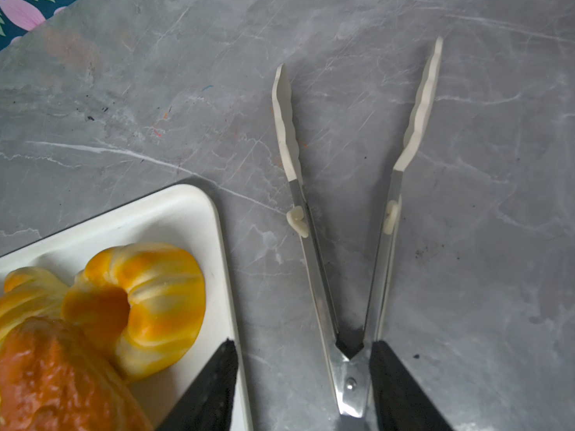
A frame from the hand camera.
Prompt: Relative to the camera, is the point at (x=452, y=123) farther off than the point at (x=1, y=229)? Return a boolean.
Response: False

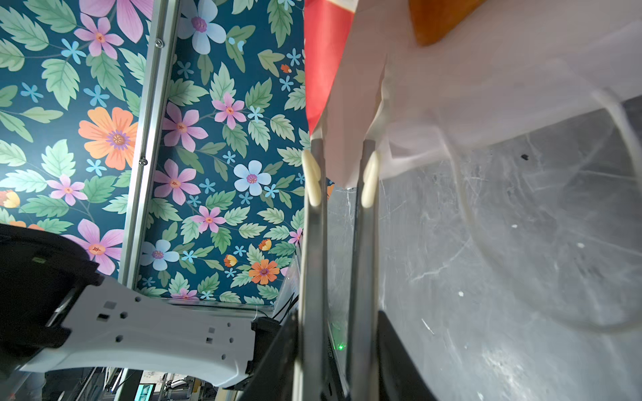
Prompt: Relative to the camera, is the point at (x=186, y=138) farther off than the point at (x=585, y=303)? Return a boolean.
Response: True

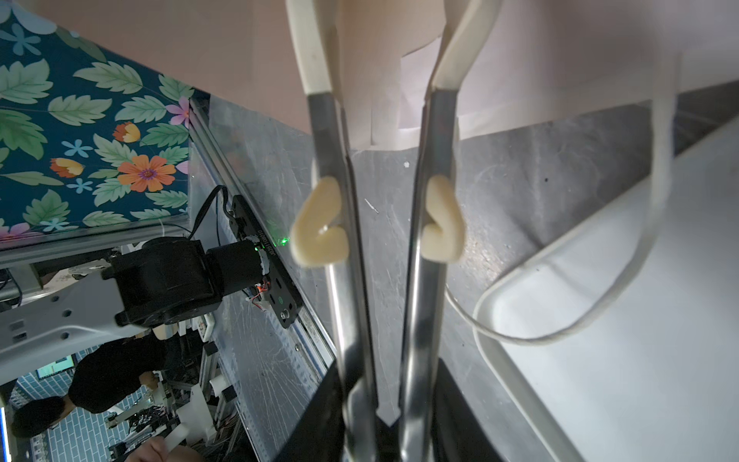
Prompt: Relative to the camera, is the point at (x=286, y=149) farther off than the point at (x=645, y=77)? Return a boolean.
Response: True

